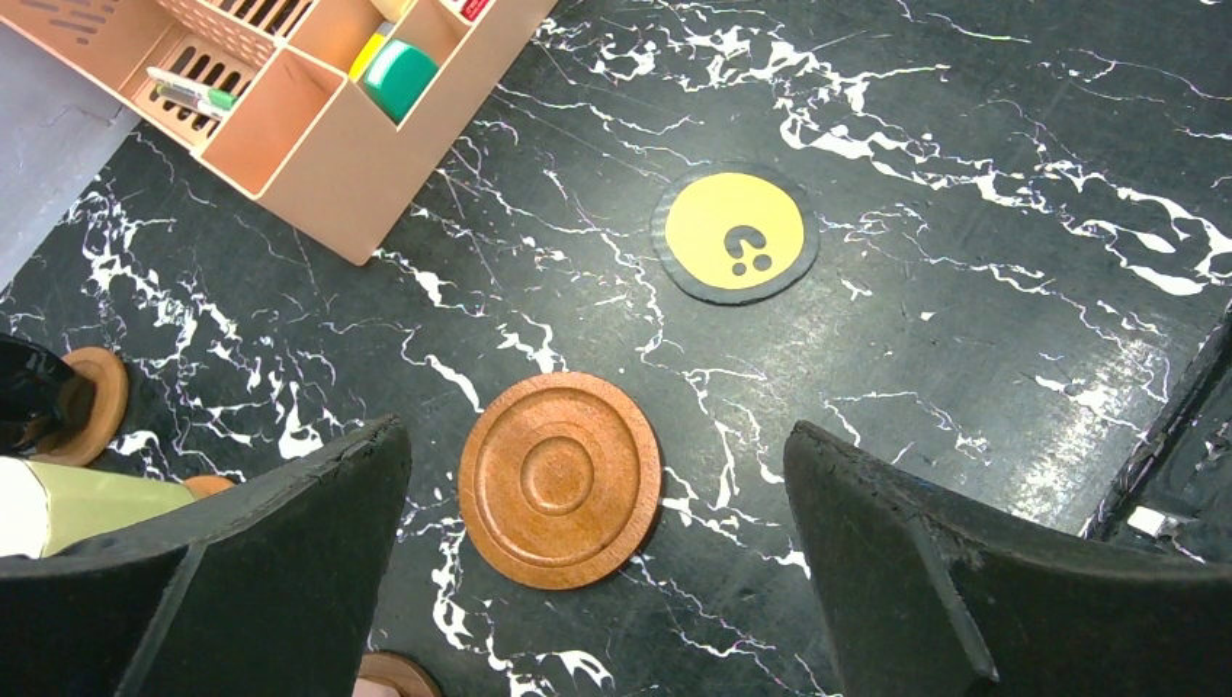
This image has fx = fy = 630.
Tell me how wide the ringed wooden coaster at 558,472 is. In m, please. 0.107
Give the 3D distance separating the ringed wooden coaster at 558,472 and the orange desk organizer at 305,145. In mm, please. 221
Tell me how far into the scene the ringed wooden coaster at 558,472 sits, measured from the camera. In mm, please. 324
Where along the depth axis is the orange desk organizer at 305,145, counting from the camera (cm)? 33.5
